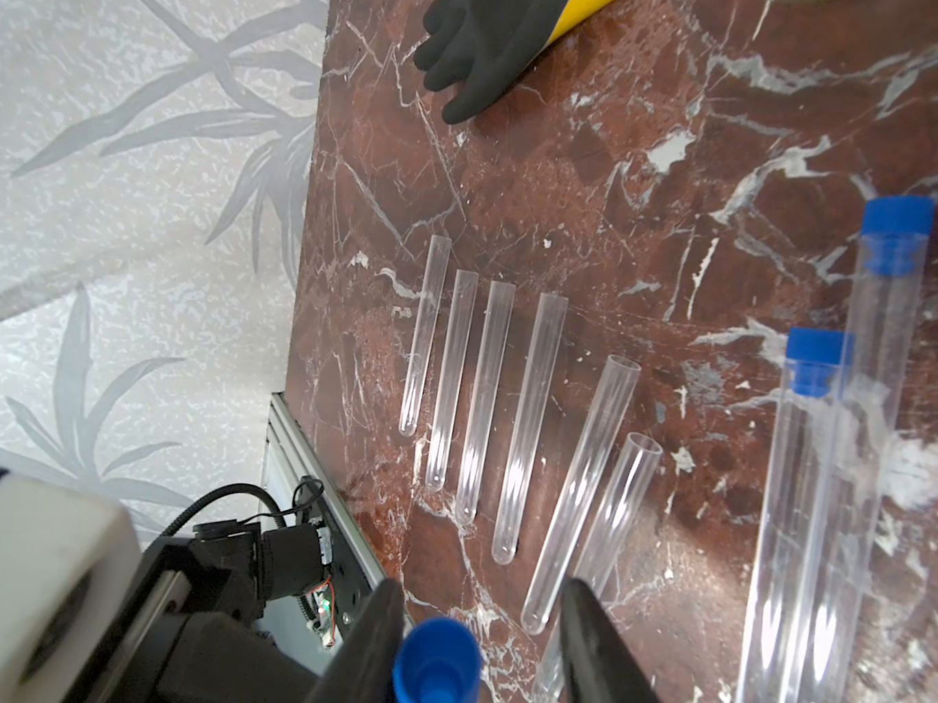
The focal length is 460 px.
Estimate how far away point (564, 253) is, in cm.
25.1
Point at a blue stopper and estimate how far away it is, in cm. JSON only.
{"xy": [815, 349], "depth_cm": 14.6}
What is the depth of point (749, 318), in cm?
17.4
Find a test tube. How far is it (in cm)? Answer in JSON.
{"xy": [550, 318], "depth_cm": 24.7}
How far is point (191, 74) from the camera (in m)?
0.578
